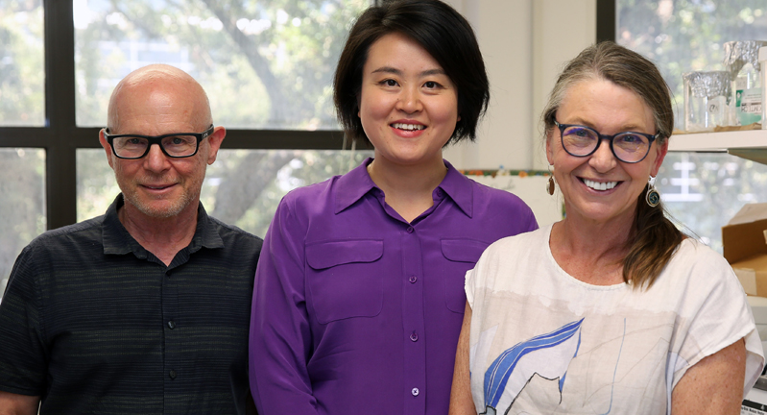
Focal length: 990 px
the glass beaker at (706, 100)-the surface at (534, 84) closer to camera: The glass beaker at (706, 100)
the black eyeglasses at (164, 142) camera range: 1.44 meters
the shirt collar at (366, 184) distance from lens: 1.43 meters
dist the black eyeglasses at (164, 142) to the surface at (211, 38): 1.02 meters
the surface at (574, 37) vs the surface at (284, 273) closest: The surface at (284, 273)
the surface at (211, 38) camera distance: 2.40 meters
